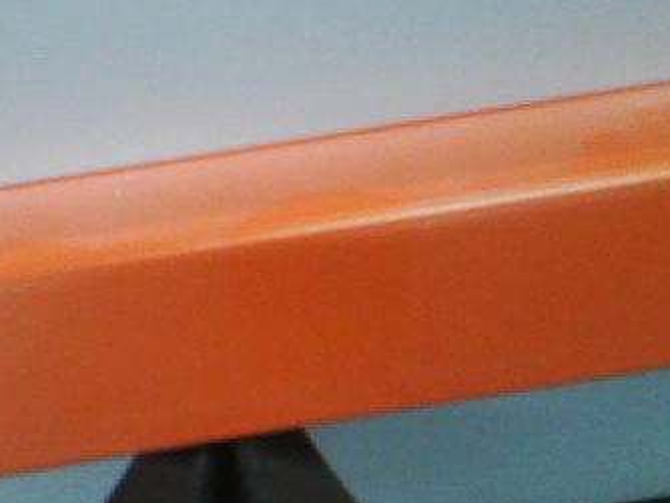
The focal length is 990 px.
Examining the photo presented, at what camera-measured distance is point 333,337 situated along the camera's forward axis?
98 millimetres

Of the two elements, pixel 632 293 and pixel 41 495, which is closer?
pixel 632 293

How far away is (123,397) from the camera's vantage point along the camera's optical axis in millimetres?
95

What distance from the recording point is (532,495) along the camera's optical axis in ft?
0.554

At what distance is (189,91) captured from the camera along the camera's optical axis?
113 millimetres

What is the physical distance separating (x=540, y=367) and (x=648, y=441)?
76 mm

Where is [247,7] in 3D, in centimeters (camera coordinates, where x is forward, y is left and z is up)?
(11.4, 1.0, 2.9)

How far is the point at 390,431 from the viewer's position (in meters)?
0.160

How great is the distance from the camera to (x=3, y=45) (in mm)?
110

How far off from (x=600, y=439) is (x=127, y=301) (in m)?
0.100

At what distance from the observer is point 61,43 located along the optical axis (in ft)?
0.365

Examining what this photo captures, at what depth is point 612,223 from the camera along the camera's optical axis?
10.2 centimetres

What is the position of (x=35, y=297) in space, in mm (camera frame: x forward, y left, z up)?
(94, 29, -5)

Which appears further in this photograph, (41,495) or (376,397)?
(41,495)

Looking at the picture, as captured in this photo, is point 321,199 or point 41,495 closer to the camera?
point 321,199

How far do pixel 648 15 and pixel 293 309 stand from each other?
5.4cm

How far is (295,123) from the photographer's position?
4.48 inches

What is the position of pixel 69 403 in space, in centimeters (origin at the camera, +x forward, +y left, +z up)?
(9.5, 2.6, -1.5)

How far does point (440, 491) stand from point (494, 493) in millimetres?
10

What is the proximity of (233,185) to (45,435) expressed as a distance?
0.033 metres

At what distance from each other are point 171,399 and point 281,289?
0.015 metres
